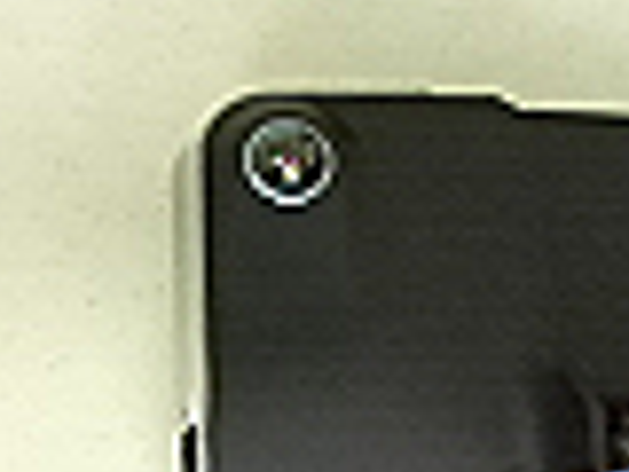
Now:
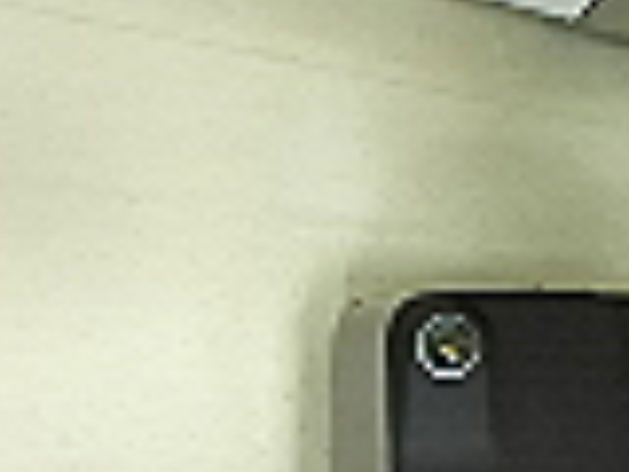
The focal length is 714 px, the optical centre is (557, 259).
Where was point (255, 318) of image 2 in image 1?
[108, 165]
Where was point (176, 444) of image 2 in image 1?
[19, 316]
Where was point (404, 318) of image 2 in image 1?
[226, 126]
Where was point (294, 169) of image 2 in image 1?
out of view
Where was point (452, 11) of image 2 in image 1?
out of view
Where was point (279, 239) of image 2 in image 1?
[131, 69]
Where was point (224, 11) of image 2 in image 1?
out of view
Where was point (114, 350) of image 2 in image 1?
out of view
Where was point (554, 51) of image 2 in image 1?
out of view
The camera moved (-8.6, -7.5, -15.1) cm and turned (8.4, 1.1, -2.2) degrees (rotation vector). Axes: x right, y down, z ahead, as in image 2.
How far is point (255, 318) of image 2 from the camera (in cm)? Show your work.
Match in image 1: (108, 165)
Lens distortion: small
Corrected for the turn = (108, 165) rotated by (-8.4, -1.1, 2.2) degrees = (95, 252)
Shift in x = 95 - 255 = -160 px
Pixels from centre = 95 - 557 = -462 px
Depth = (focal length * move right - pixels from centre * move ahead) / shift = (714 * (-8.6) - (-462) * (-15.1)) / (-160) = (-6140.4 - 6976.2) / (-160) = -13116.6 / (-160) = 82.0 cm
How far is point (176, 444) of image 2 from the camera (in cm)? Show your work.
Match in image 1: (19, 316)
Lens distortion: small
Corrected for the turn = (19, 316) rotated by (-8.4, -1.1, 2.2) degrees = (-18, 403)
Shift in x = -18 - 176 = -194 px
Pixels from centre = -18 - 557 = -575 px
Depth = (focal length * move right - pixels from centre * move ahead) / shift = (714 * (-8.6) - (-575) * (-15.1)) / (-194) = (-6140.4 - 8682.5) / (-194) = -14822.9 / (-194) = 76.4 cm
